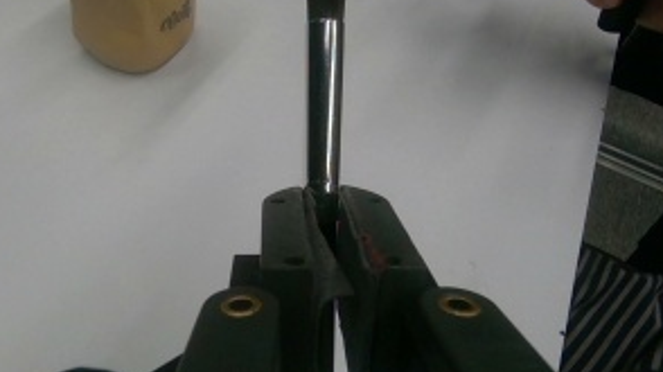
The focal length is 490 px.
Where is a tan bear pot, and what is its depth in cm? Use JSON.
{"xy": [131, 3], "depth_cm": 28.9}
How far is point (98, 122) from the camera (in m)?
0.306
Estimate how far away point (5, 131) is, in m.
0.295
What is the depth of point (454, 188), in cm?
31.1
